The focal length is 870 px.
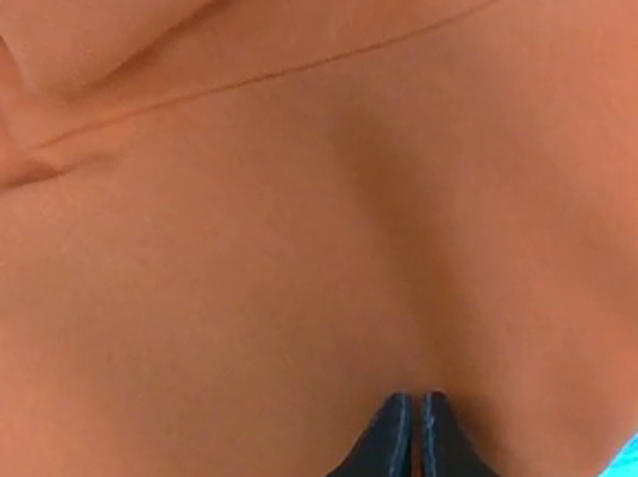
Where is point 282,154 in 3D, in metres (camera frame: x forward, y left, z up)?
(0.143, 0.006, 0.013)

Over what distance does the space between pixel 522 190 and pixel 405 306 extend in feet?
0.090

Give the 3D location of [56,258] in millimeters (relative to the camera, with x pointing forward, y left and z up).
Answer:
(143, 41, -3)

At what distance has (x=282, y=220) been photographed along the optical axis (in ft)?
0.470

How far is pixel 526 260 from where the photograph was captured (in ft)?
0.465

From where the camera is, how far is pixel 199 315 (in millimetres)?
144

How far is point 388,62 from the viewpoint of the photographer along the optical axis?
141mm

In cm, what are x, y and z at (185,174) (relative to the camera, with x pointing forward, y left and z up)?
(14.3, 2.1, 1.0)

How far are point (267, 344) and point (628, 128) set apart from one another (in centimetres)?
6.9

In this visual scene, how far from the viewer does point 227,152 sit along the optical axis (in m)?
0.143

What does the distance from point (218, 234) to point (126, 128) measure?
0.87 inches

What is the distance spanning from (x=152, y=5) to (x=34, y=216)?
0.040m

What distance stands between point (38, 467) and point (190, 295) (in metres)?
0.038

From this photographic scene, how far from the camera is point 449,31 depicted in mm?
140

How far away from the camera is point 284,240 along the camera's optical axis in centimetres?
14.3

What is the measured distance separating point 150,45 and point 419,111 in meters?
0.043

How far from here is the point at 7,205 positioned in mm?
145

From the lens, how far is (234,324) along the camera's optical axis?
0.145m
